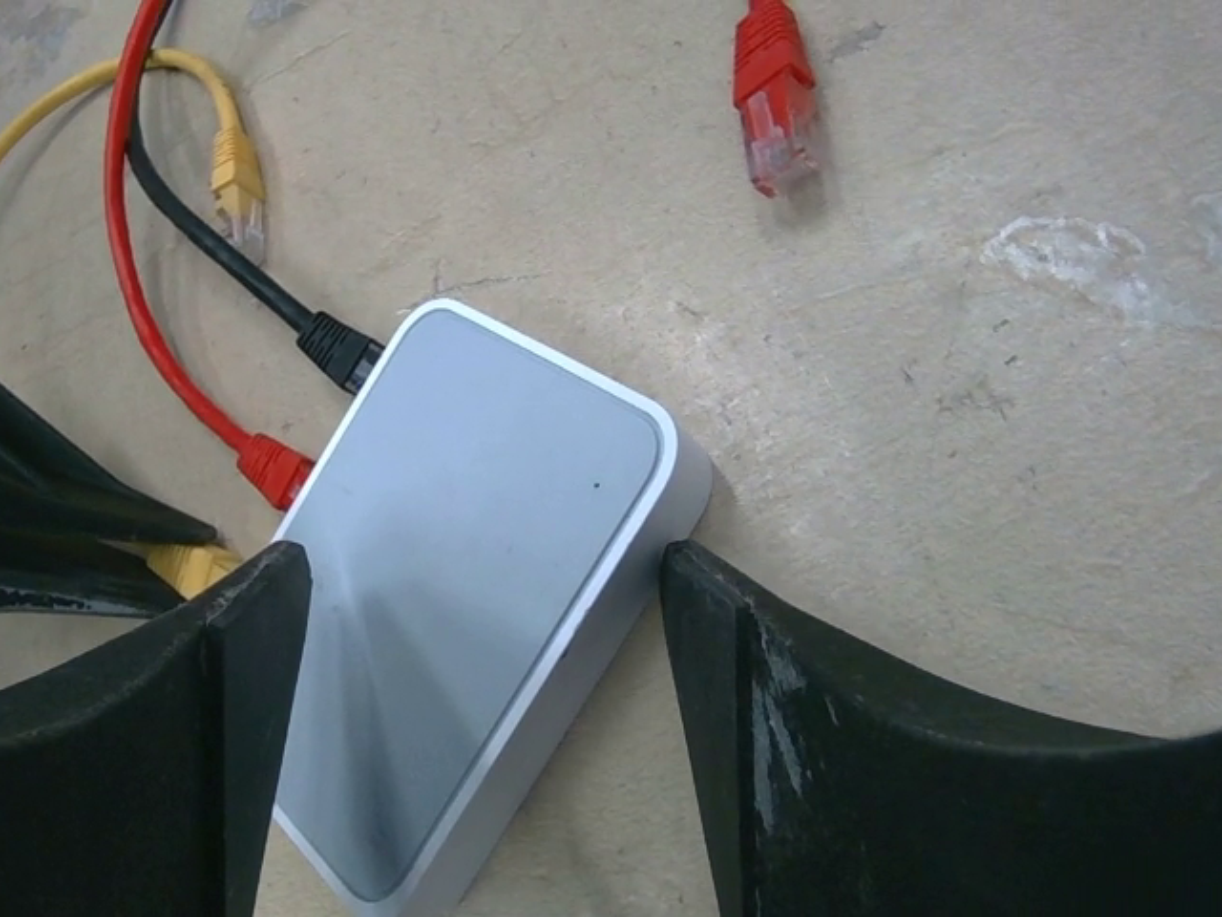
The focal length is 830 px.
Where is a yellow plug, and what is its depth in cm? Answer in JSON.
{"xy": [233, 176], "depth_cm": 23.9}
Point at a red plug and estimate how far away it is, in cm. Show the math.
Location: (774, 100)
Opposite edges: (734, 99), (812, 97)
Size in pixels = √((812 - 734)² + (99 - 97)²) = 78 px
True size ≈ 1.5 cm
Distance from the camera = focal length · true size / size in pixels = 830 · 1.5 / 78 = 16.0 cm
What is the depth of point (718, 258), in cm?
16.6
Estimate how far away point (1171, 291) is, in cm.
12.7
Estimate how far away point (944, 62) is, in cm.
15.4
